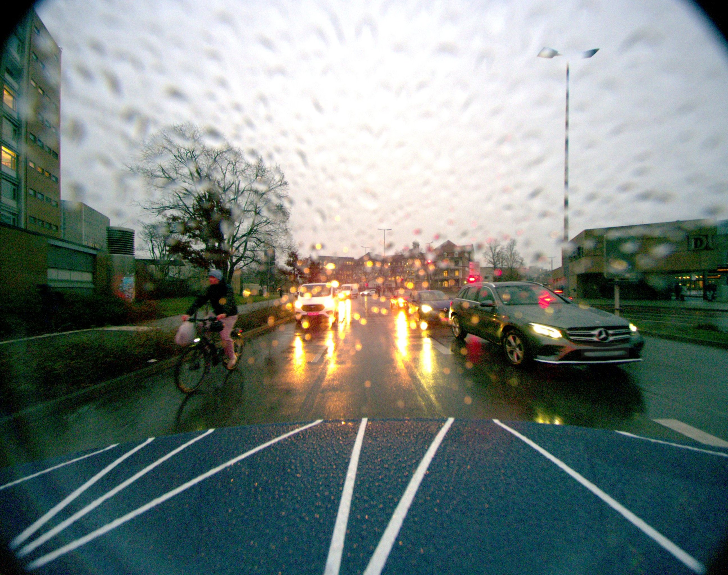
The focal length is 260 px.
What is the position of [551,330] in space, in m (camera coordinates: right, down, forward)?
(3.02, 0.65, 4.16)

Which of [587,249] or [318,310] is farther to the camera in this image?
[587,249]

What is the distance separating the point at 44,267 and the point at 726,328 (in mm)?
34920

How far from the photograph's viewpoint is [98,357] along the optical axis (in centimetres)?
456

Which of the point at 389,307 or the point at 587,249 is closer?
the point at 389,307

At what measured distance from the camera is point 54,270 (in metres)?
17.6

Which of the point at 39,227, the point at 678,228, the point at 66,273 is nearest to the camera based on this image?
the point at 66,273

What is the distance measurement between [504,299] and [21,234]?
2527cm

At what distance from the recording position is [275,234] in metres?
31.2

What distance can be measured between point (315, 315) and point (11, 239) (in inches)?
707

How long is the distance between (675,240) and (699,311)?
14078 millimetres

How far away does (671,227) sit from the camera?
2429cm

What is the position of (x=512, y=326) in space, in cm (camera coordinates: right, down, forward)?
(267, 66, 465)

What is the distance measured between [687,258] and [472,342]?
3172cm

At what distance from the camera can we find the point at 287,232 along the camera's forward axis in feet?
102

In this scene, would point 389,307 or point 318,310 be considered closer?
point 318,310

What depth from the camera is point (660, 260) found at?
974 inches

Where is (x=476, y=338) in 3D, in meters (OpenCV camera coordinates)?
(2.72, 1.19, 6.29)

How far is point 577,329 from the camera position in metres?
4.07

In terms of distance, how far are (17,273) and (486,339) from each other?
79.4 feet

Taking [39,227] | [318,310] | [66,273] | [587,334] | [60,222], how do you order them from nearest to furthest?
[587,334], [318,310], [66,273], [39,227], [60,222]

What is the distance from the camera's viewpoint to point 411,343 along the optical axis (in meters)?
7.70

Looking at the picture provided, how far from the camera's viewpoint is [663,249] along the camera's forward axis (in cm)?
2462
